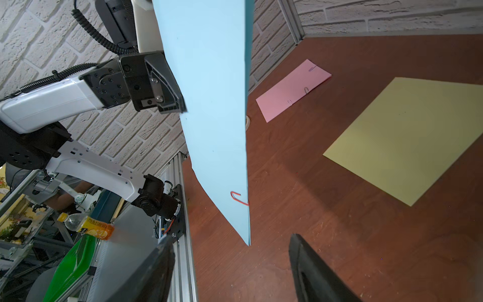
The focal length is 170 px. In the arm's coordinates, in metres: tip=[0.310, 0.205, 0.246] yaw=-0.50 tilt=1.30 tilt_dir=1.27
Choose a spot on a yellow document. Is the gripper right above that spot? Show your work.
Yellow document: pixel (407, 141)
Going straight down, the gripper lands at: (335, 294)
Offset right in the image: about 0.177 m
Offset up in the image: about 0.170 m
Image right, in the arm's axes = (cos(yaw), sin(yaw)) = (cos(-0.50), sin(-0.50)) = (0.878, -0.479)
Image up, in the arm's axes = (-sin(yaw), cos(yaw)) = (0.479, 0.878)
Move = offset right * image right + offset up * image up = 0.177 * (0.878, -0.479) + 0.170 * (0.479, 0.878) = (0.237, 0.064) m
Target = tip + move = (0.310, 0.205) + (0.237, 0.064) = (0.547, 0.269) m
Length of the move = sqrt(0.237^2 + 0.064^2) = 0.245 m
Lined up (within 0.02 m)? 0.245 >= 0.02, so no
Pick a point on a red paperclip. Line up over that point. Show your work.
Red paperclip: pixel (239, 198)
Going straight down, the gripper lands at: (335, 294)
Offset right in the image: about -0.013 m
Offset up in the image: about 0.043 m
Image right, in the arm's axes = (cos(yaw), sin(yaw)) = (cos(-0.50), sin(-0.50)) = (0.878, -0.479)
Image up, in the arm's axes = (-sin(yaw), cos(yaw)) = (0.479, 0.878)
Move = offset right * image right + offset up * image up = -0.013 * (0.878, -0.479) + 0.043 * (0.479, 0.878) = (0.009, 0.044) m
Target = tip + move = (0.310, 0.205) + (0.009, 0.044) = (0.319, 0.249) m
Length of the move = sqrt(0.009^2 + 0.044^2) = 0.045 m
Lined up already (within 0.02 m)? 0.045 >= 0.02, so no
